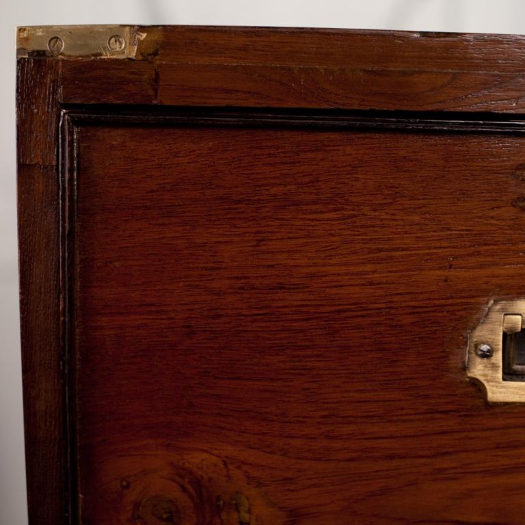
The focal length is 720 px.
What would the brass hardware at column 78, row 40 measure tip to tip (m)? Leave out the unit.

0.057

